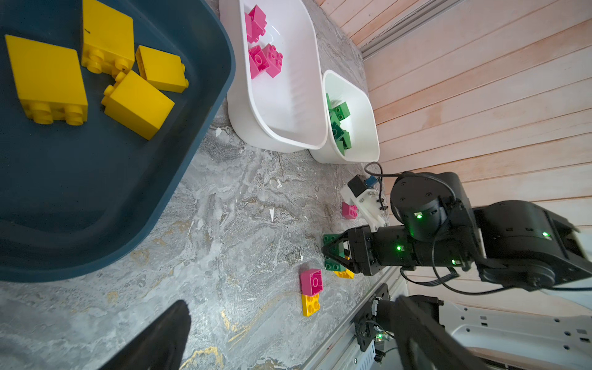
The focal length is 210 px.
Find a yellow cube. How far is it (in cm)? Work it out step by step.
Position in the image: (134, 103)
Endpoints: (121, 124), (149, 84)
Apparent span = sqrt((149 - 121)^2 + (124 - 84)^2) = 49 px
Physical span: about 4.1 cm
Depth = focal length * physical span / apparent span = 210 * 4.1 / 49 = 17.6 cm
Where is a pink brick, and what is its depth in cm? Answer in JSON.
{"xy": [274, 57], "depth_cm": 33.4}
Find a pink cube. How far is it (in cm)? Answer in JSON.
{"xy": [311, 279], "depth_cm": 33.4}
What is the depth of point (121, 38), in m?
0.175
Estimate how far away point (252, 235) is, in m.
0.284
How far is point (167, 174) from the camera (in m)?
0.170
